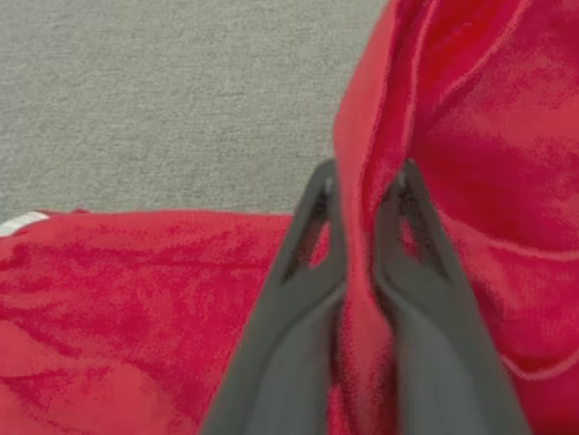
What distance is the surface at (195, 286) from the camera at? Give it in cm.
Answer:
17.6 cm
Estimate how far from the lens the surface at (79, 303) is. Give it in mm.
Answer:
180 mm
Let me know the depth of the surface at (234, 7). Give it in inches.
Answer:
12.3 in
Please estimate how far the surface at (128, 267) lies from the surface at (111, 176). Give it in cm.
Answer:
9.9 cm
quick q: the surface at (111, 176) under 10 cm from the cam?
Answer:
no
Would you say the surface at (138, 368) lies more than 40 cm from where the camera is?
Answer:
no
